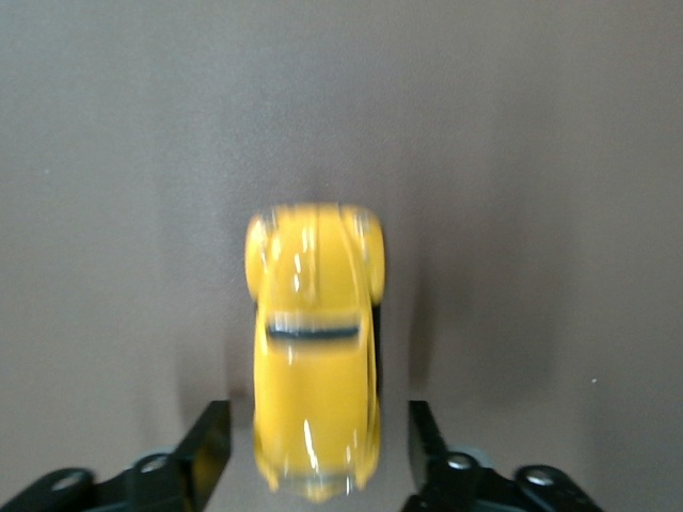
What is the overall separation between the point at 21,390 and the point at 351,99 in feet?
0.54

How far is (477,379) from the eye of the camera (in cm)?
16.0

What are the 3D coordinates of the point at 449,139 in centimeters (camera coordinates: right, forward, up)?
(3.8, 14.8, 4.4)

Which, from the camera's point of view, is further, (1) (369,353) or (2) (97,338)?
(2) (97,338)

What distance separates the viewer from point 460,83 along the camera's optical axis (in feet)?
0.48

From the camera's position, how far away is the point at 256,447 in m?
0.13

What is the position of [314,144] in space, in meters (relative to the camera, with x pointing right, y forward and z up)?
(-0.011, 0.147, 0.041)

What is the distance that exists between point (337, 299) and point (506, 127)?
0.09 metres

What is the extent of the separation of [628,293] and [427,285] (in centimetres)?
7.8

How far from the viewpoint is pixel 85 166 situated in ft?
0.48

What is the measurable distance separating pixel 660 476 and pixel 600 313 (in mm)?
74

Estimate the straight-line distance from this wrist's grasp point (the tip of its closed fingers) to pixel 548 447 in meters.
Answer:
0.09

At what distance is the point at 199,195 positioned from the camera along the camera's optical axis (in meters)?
0.15

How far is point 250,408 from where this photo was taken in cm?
15.9

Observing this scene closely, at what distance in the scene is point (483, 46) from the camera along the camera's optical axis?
14.5 cm

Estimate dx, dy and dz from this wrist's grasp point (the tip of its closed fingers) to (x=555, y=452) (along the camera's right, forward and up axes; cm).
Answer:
(9.5, 0.0, -1.5)

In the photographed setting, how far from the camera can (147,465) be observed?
0.11 m

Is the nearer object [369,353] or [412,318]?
[369,353]

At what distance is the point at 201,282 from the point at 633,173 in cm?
16.5

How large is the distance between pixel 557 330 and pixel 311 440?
0.10 meters

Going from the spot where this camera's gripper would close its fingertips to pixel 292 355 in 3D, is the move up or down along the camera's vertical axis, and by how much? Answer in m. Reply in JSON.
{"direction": "up", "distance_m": 0.036}

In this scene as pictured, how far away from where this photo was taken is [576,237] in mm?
154

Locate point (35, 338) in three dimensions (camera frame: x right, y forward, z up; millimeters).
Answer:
(-115, 152, -29)

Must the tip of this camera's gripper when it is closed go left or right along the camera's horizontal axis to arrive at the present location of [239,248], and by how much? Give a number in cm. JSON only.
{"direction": "left", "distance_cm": 2.8}
